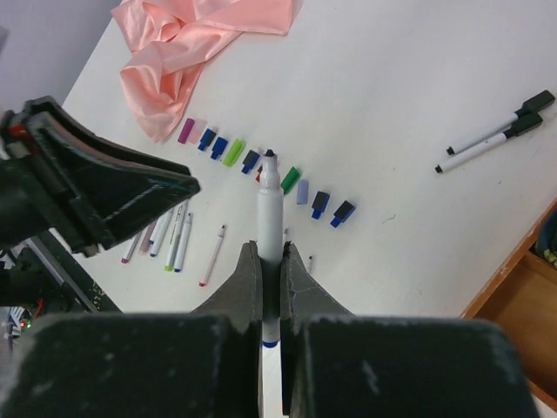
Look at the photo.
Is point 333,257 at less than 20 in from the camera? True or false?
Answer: true
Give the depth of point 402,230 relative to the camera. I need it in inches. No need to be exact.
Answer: 14 in
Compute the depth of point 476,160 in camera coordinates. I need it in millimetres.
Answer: 352 mm
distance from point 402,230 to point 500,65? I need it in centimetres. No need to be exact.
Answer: 21 cm
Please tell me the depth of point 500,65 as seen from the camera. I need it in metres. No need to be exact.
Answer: 0.36 m
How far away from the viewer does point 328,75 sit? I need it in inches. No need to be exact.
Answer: 18 in
